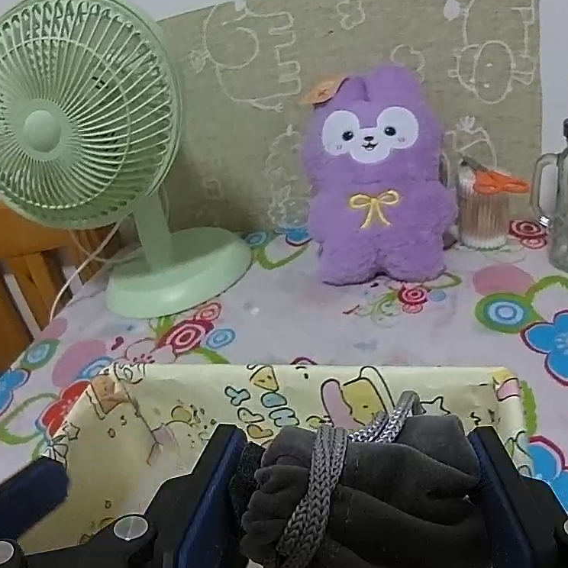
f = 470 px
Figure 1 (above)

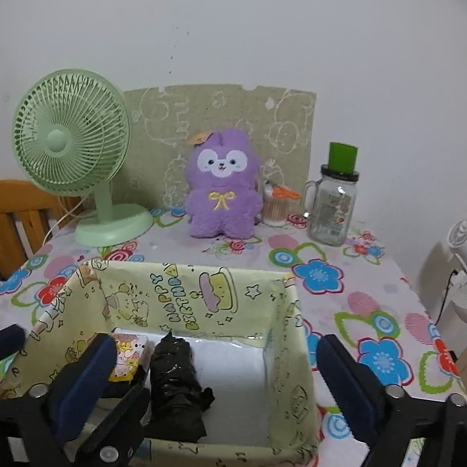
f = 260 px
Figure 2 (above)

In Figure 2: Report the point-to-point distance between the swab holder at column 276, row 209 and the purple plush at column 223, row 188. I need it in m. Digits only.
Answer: 0.122
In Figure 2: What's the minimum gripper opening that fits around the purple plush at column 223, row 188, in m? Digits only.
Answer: 0.134
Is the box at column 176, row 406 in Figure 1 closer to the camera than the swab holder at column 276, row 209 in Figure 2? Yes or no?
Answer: Yes.
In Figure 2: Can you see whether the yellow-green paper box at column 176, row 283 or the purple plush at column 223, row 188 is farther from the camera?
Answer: purple plush
